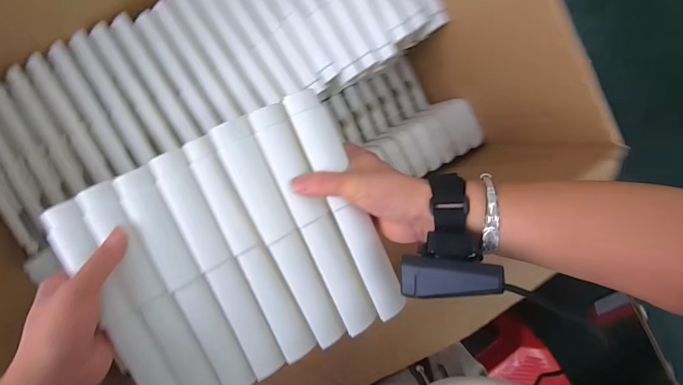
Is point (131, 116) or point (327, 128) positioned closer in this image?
point (327, 128)

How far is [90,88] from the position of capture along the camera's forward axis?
476mm

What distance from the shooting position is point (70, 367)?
0.251m

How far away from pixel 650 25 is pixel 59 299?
81.2 centimetres

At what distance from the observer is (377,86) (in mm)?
718

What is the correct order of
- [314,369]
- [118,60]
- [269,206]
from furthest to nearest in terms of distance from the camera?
[314,369] → [118,60] → [269,206]

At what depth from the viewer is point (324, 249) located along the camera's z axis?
0.308 meters

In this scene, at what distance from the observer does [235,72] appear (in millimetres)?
505

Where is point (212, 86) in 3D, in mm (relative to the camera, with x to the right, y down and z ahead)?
(-178, -147, 502)

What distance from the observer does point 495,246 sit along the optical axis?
262mm

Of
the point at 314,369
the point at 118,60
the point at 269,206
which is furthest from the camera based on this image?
the point at 314,369

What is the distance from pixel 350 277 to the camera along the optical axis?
1.025 ft

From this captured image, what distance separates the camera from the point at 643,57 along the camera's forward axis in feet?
1.919

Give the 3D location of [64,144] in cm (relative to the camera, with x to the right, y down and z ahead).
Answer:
(-36.6, -6.3, 48.0)

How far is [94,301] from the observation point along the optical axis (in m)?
0.270

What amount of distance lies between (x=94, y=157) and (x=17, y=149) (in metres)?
0.088

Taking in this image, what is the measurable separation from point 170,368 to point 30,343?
0.099 metres

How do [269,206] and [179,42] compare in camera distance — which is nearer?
[269,206]

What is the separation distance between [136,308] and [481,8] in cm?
49.7

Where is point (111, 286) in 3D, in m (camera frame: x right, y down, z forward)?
(-0.183, 0.075, 0.289)

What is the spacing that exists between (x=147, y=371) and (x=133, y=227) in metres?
0.120

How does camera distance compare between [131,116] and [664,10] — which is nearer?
[131,116]

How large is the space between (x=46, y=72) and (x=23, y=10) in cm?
8.4
